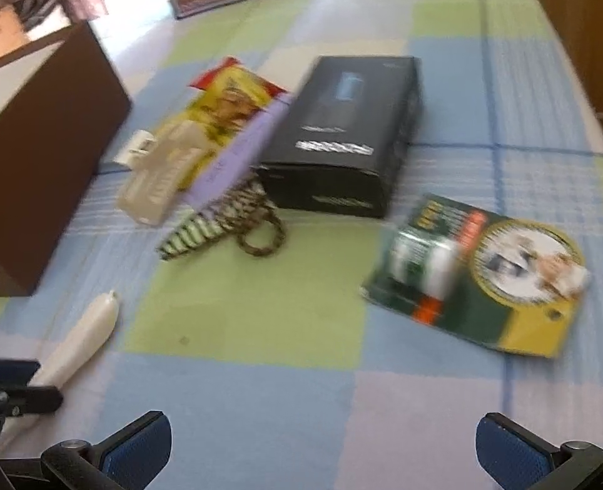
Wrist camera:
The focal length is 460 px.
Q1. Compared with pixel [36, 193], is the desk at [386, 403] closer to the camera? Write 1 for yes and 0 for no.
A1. 1

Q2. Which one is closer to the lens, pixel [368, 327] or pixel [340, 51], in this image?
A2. pixel [368, 327]

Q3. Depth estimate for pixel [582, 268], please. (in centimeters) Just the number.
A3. 23

